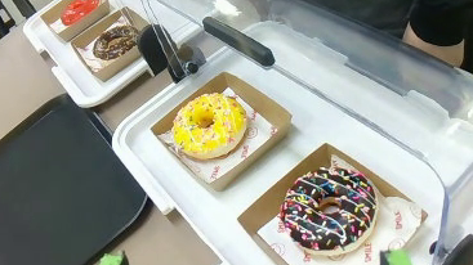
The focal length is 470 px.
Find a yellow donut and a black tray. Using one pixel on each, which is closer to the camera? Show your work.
Yellow donut: pixel (212, 125), depth ≈ 56.2 cm
Black tray: pixel (50, 196), depth ≈ 66.8 cm
Compare the depths: 56.2 < 66.8
Closer to the camera: yellow donut
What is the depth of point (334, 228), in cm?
41.4
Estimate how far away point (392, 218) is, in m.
0.414
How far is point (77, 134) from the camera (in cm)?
72.8
